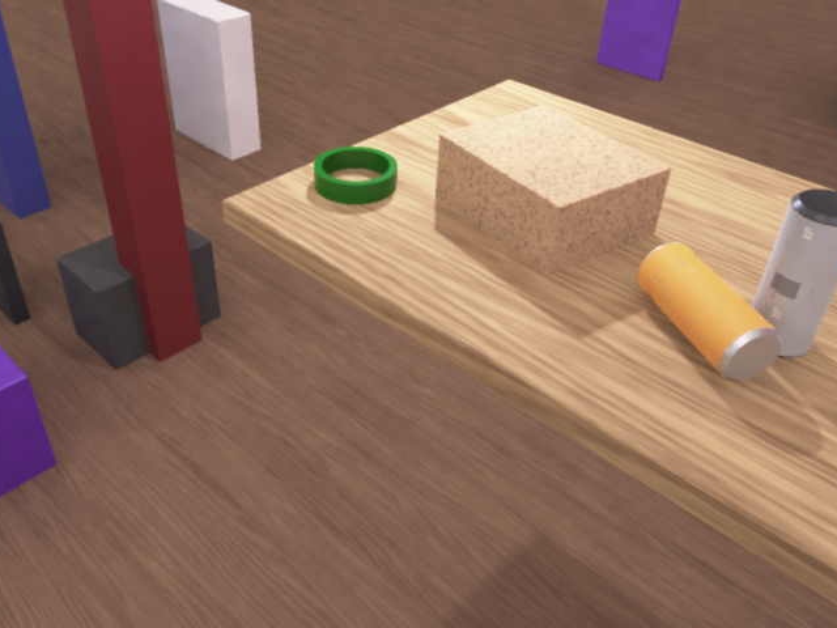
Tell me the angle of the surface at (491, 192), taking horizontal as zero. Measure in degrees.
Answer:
90°
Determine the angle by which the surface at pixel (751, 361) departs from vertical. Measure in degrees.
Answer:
0°
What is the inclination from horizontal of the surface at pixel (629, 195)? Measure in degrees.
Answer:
90°
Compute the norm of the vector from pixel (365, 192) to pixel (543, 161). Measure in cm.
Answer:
19 cm
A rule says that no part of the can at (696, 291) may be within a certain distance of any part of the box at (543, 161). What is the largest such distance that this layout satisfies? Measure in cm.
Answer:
6 cm
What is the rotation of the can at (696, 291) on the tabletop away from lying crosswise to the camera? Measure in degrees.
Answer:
72°
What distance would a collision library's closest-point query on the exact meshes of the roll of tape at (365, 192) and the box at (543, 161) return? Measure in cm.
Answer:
5 cm
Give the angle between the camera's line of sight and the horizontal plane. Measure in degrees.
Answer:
37°
